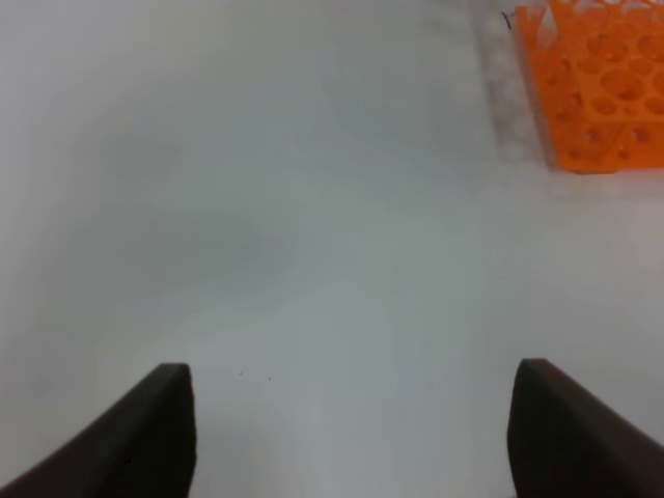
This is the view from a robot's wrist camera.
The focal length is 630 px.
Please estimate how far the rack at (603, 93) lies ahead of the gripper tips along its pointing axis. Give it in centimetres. 30.8 centimetres
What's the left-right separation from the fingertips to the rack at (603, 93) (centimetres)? right by 16.7 centimetres
